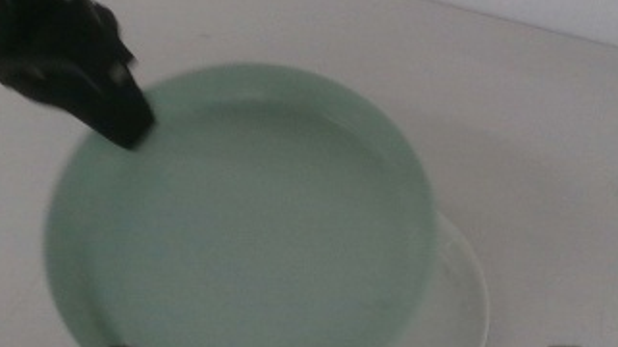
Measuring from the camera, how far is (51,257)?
39.7cm

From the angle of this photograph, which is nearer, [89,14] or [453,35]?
[89,14]

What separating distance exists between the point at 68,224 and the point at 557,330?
0.838 feet

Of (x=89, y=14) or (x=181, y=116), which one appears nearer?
(x=89, y=14)

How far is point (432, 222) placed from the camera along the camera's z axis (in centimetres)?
41.1

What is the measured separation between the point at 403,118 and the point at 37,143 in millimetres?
256

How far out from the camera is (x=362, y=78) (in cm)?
62.3

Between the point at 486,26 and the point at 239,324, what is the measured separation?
13.99 inches

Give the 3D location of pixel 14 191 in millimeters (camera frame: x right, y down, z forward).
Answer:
(-195, 12, 573)

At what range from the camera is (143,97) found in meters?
0.419

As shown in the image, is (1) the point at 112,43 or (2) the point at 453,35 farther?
(2) the point at 453,35

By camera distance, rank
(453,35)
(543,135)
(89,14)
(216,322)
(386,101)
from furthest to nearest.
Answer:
(453,35) → (386,101) → (543,135) → (216,322) → (89,14)

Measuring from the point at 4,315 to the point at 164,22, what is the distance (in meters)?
0.290

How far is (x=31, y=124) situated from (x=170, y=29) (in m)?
0.136

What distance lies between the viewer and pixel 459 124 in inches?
22.80

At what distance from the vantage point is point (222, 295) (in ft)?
1.324

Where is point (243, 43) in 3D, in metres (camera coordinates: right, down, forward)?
(-0.050, -0.100, 0.665)

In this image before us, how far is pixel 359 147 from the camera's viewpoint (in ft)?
1.451

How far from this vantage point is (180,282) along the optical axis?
40.8cm

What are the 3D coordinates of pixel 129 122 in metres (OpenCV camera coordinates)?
(-0.086, -0.025, 0.417)

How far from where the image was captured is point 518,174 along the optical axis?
542 millimetres

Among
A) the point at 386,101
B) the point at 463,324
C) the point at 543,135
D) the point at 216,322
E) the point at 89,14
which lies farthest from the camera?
the point at 386,101

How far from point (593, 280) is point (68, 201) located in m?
0.282
